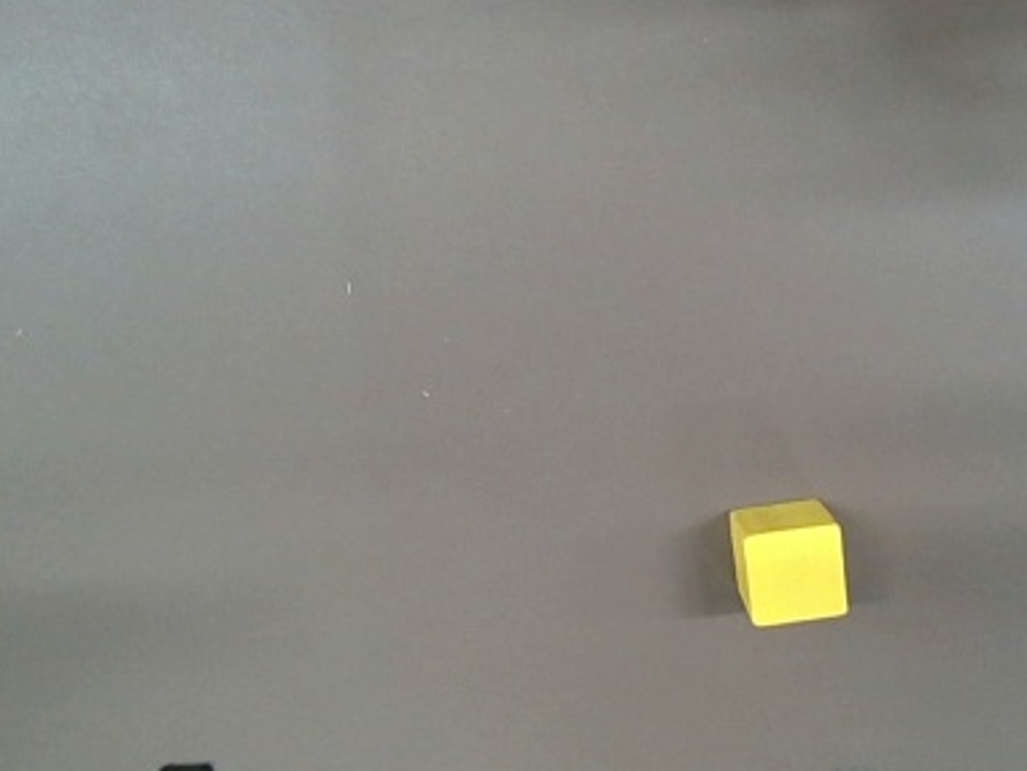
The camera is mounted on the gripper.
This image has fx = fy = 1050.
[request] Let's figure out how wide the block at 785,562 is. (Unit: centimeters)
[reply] About 5.7 cm, judging by the image.
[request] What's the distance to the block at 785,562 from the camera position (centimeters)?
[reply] 52.3 cm.
